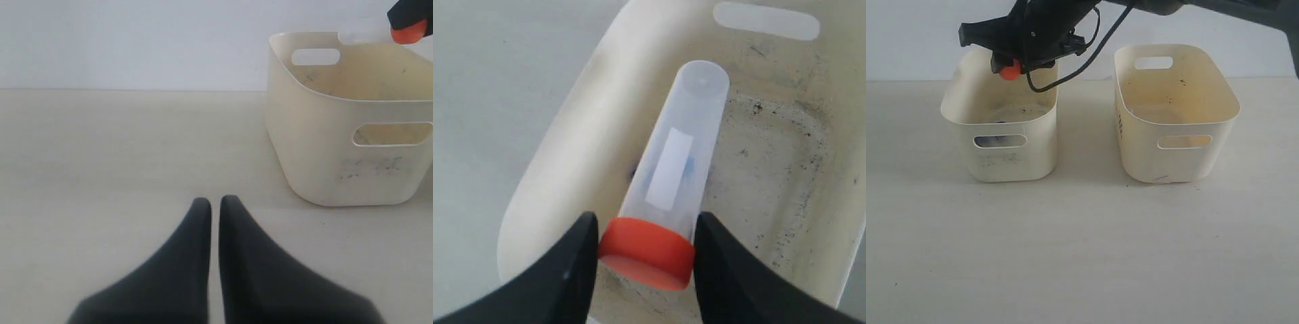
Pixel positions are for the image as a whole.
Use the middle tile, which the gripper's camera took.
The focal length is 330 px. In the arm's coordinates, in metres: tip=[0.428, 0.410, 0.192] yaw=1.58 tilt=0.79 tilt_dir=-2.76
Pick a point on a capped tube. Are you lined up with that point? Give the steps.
Capped tube: pixel (679, 147)
Going straight down, the gripper lands at: (646, 235)
Error right in the image ≈ 0.011 m
Error up in the image ≈ 0.037 m
Image right, in the arm's axes = (cos(yaw), sin(yaw)) = (cos(1.58), sin(1.58)) = (-0.009, 1.000)
Image up, in the arm's axes = (-sin(yaw), cos(yaw)) = (-1.000, -0.009)
Move = error right × image right + error up × image up = 0.011 × (-0.009, 1.000) + 0.037 × (-1.000, -0.009) = (-0.037, 0.011) m
Goal = tip + move = (0.428, 0.410) + (-0.037, 0.011) = (0.391, 0.421) m
Distance to move = √((-0.037)² + 0.011²) = 0.039 m
Lined up (within 0.02 m)? 0.039 ≥ 0.02, so no
